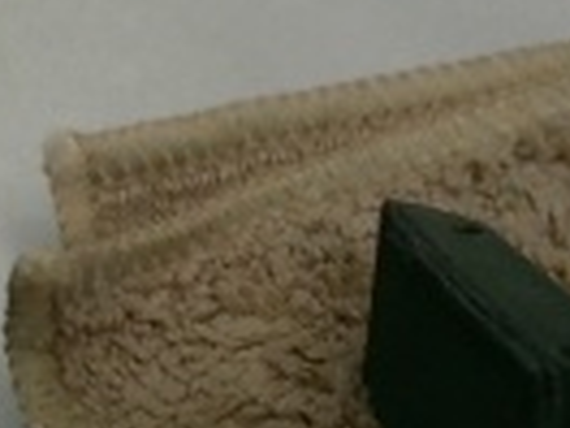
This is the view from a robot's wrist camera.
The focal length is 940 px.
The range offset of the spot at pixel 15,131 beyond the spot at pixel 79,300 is 1.3 in.
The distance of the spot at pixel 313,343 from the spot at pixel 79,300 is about 1.0 in.
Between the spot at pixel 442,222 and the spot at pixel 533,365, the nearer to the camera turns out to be the spot at pixel 533,365.
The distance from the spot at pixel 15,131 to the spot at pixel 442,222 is 2.7 in.
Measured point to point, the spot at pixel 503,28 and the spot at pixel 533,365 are 3.6 in apart.
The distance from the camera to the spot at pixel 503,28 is 6.1 in.
